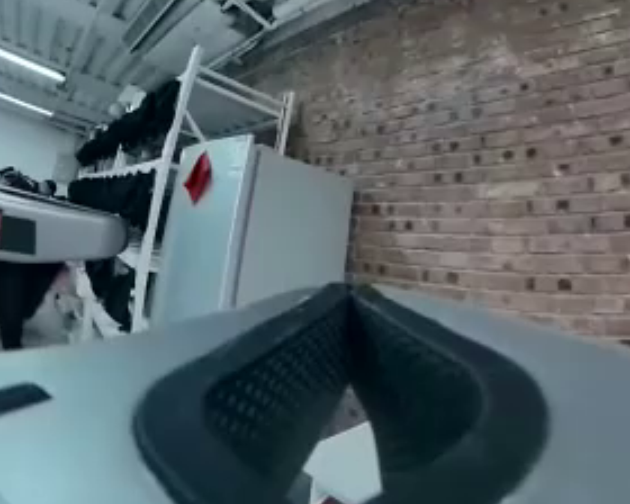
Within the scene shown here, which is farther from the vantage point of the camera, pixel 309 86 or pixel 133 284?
pixel 309 86

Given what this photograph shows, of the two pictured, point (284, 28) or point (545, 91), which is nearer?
point (545, 91)

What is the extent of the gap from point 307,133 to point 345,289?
5.721 feet

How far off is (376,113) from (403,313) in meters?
1.47

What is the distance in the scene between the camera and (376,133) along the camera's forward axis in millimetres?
1402

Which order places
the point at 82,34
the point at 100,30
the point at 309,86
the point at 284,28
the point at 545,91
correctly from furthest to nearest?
the point at 82,34 → the point at 100,30 → the point at 284,28 → the point at 309,86 → the point at 545,91

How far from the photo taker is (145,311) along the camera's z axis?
142.4 cm

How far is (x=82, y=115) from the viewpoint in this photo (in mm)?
4142

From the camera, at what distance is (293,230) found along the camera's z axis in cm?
119.3

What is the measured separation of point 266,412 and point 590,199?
1.10 meters

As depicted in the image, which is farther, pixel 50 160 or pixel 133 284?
pixel 50 160

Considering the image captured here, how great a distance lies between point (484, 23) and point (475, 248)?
877 mm

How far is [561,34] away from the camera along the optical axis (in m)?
0.81

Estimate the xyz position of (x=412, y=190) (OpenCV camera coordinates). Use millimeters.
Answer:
(375, -223, 1269)

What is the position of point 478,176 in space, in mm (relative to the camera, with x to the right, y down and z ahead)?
(560, -231, 1078)

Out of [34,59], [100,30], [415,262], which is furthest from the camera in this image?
[34,59]

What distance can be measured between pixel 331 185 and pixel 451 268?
53.4cm

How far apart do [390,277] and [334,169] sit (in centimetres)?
57.8

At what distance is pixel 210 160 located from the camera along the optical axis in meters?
1.15

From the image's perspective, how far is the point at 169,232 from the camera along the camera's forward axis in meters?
1.33

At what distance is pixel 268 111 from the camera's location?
68.20 inches

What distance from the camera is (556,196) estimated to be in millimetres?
895

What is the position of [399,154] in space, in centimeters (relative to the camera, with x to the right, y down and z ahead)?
(34.3, -38.3, 131.6)
